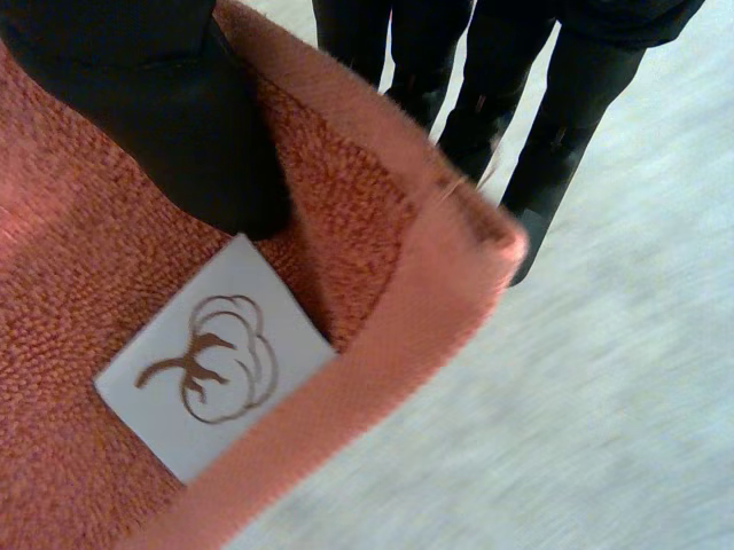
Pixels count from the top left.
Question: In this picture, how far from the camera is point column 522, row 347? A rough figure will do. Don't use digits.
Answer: twenty inches

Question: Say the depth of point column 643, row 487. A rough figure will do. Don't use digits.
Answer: nineteen inches

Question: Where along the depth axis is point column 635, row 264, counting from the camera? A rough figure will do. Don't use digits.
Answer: twenty inches

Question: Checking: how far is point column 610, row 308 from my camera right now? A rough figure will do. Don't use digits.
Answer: twenty inches

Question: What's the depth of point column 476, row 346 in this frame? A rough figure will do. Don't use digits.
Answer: twenty inches

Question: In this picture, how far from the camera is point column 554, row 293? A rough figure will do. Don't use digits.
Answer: twenty inches

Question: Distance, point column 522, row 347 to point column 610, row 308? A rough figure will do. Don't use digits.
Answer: four inches

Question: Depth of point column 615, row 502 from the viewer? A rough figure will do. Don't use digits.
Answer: nineteen inches

